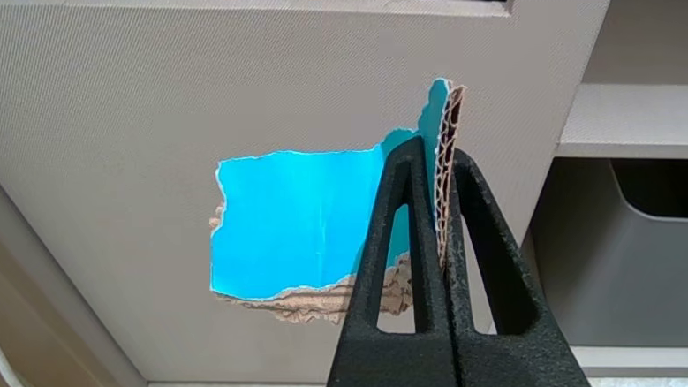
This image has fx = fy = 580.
Input: What distance separates the surface at (0, 145) from the camera in centimetres? No need to be exact. Digits only.
Output: 41
Input: What distance separates the surface at (540, 106) from the camera in centimetres? No need to be exact. Digits only.
Output: 36
Input: What distance separates the surface at (454, 57) from the camera in centimetres? No need to be exact. Digits only.
Output: 33
Input: What distance separates the surface at (669, 293) from the camera in centimetres? No need to be exact. Digits only.
Output: 59
Input: What distance separates the surface at (598, 365) from the camera in centimetres? No need to be exact. Digits only.
Output: 71
Input: What distance separates the surface at (548, 69) from the camera in centimetres? No need to be exact. Digits only.
Output: 33
Input: how far is the surface at (598, 365) from the surface at (548, 69) in real life
Measure in centimetres. No need to be exact. Digits only.
Output: 52
